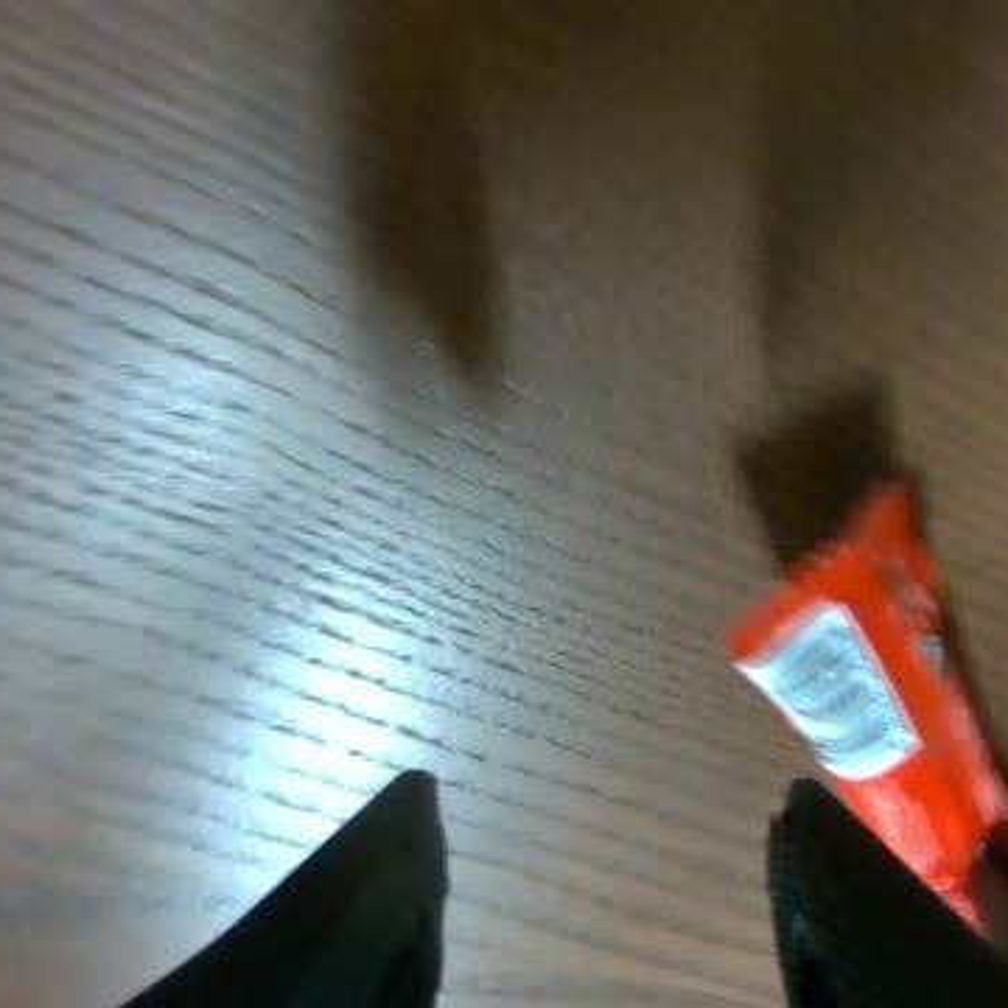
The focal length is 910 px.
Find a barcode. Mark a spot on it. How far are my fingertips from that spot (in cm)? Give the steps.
Where the fingertips would meet: at (587, 826), depth: about 9.5 cm
Barcode: at (819, 676), depth: about 12.7 cm
Forward = object depth - fingertip depth = 12.7 - 9.5 = 3.2 cm
Right of the fingertips: about 3.2 cm
Down from the fingertips: about -1.0 cm
Total distance = sqrt(forward^2 + right^2 + down^2) = sqrt(3.2^2 + 3.2^2 + (-1.0)^2) = 4.6 cm
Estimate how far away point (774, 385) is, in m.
0.14
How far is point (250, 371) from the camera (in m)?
0.12
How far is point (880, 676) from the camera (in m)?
0.13
